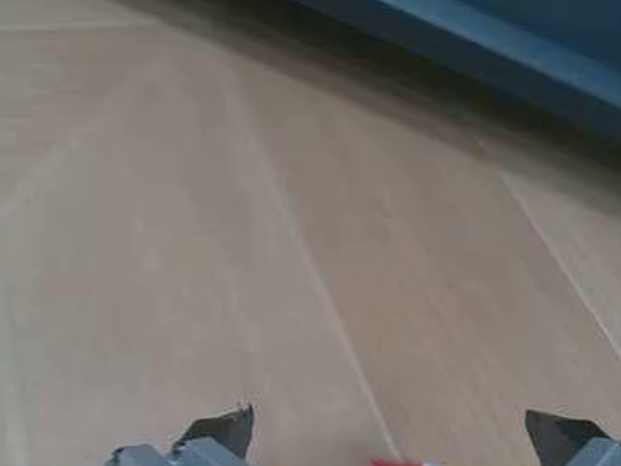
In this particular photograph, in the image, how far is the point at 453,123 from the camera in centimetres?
41.7

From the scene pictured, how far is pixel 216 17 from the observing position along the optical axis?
428 mm

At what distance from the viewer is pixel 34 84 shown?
36.0cm

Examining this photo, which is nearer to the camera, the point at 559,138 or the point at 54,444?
the point at 54,444

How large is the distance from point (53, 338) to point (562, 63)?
0.27 m

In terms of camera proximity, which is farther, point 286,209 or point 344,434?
point 286,209

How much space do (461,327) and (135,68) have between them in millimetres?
231

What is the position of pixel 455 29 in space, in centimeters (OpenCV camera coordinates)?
(7.1, -9.9, 32.3)

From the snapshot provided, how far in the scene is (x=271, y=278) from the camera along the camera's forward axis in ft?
1.03

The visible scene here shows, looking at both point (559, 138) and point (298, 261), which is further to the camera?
point (559, 138)

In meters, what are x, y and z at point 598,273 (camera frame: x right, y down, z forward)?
(0.166, 0.023, 0.365)

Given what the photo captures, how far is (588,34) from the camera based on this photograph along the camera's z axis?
33.6 centimetres

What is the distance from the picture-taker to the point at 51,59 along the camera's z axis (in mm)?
374

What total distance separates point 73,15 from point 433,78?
22.5cm

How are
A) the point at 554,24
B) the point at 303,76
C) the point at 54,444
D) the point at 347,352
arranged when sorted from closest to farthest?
the point at 54,444 < the point at 347,352 < the point at 554,24 < the point at 303,76

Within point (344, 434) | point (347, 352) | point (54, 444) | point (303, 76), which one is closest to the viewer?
point (54, 444)

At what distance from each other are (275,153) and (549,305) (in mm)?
170

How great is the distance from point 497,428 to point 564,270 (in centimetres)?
11.5

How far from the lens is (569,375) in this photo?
0.32m

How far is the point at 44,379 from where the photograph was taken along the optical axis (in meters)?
0.26

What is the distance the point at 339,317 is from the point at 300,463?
0.07 metres

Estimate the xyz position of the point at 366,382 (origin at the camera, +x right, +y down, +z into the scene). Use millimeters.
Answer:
(25, 68, 292)

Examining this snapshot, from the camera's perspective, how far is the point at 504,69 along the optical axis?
12.93 inches
